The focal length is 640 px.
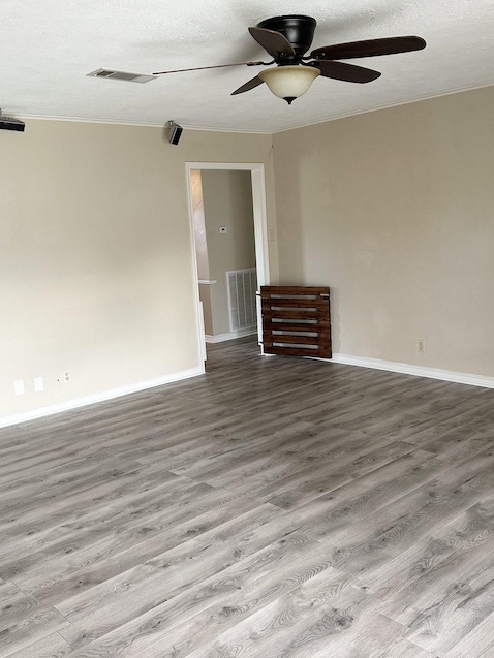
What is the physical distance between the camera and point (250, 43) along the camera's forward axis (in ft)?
11.5

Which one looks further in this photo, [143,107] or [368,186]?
[368,186]

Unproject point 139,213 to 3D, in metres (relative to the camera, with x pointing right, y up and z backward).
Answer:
(-1.01, 1.09, -5.93)

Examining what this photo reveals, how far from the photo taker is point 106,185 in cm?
567

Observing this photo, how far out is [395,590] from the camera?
8.66ft

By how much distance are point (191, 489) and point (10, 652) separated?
4.93 ft

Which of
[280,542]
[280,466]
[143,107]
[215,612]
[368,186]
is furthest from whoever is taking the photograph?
[368,186]

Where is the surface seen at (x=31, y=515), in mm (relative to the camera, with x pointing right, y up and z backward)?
(-1209, -1048, -3570)

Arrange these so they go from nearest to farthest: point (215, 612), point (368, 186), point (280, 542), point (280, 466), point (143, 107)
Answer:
point (215, 612), point (280, 542), point (280, 466), point (143, 107), point (368, 186)

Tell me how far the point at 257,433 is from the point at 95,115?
117 inches

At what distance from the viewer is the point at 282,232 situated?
707 cm

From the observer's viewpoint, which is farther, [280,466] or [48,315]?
[48,315]

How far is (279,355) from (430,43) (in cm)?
403

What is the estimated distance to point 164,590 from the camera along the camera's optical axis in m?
2.75

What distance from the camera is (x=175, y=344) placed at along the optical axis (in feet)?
20.9

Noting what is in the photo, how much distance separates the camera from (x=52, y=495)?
3831 mm

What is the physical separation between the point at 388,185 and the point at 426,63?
174cm

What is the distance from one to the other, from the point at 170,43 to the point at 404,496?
9.09 feet

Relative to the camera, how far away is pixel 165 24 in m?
3.10

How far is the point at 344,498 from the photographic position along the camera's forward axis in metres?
3.51

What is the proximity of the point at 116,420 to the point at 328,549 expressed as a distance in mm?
2636

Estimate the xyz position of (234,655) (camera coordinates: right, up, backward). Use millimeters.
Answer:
(-47, -1173, -2310)

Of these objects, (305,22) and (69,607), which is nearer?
(69,607)
